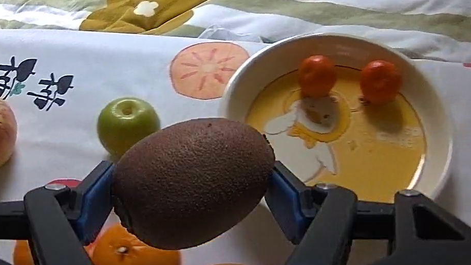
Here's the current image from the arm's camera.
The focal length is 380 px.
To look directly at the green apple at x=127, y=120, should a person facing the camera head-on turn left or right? right
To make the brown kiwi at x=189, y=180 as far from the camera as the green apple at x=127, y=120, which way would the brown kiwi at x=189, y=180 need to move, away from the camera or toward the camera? away from the camera
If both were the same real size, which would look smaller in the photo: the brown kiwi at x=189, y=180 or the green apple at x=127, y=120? the green apple
